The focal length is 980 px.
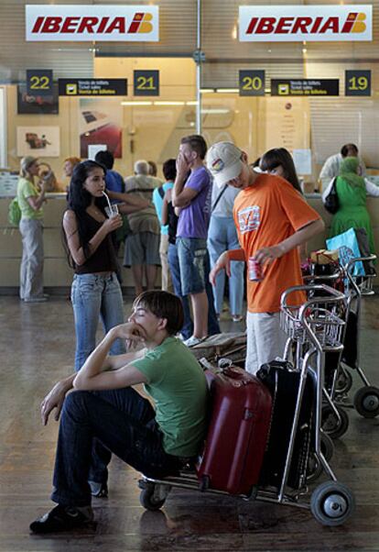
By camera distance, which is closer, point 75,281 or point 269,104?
point 75,281

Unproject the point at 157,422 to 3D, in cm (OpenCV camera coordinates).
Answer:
(-13, 60, 404)

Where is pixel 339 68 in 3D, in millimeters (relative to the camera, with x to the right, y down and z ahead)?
(1883, -2609, 12312)

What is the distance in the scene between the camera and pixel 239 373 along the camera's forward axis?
4062 millimetres

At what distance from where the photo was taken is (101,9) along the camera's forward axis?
1214 centimetres

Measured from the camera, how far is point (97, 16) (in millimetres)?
12125

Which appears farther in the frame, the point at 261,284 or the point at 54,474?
the point at 261,284

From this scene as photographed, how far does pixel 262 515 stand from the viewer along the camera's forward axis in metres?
4.15

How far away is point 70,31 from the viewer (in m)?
12.1

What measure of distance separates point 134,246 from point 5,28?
3.55 m

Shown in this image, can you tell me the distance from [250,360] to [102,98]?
802 cm

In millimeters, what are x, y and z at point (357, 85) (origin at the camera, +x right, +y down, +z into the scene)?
(2117, -2394, 12336)

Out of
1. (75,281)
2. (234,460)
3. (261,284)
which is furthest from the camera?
(75,281)

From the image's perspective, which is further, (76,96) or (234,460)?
(76,96)

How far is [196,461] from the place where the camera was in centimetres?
404

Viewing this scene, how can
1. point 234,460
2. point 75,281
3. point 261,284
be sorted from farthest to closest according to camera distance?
point 75,281 → point 261,284 → point 234,460

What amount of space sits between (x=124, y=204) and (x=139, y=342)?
245 cm

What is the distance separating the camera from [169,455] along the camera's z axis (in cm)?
397

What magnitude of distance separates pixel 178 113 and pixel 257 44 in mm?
1310

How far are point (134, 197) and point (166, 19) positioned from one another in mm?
6410

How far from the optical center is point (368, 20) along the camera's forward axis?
39.8 feet

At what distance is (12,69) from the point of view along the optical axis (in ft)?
40.2

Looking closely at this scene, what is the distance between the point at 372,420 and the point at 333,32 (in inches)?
296
